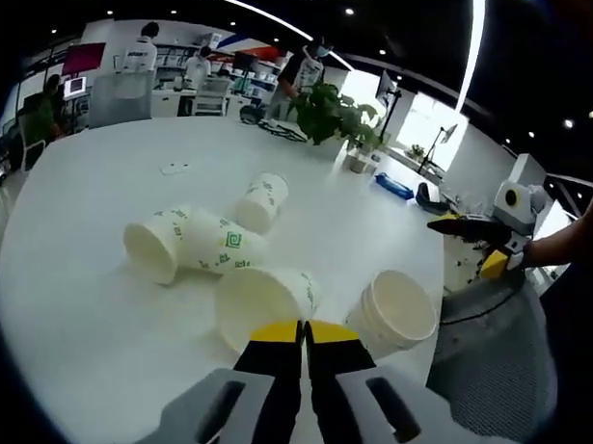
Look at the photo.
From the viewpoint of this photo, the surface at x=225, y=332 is 12.5 cm away.
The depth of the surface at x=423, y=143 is 433.2 cm.
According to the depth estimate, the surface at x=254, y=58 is 295.3 cm from the camera.
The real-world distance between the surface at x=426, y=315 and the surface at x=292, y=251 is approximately 20.4 cm.
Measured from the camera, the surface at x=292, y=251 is 30.0 cm away.
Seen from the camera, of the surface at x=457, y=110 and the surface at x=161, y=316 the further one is the surface at x=457, y=110.
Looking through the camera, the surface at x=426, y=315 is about 14.0 cm away.
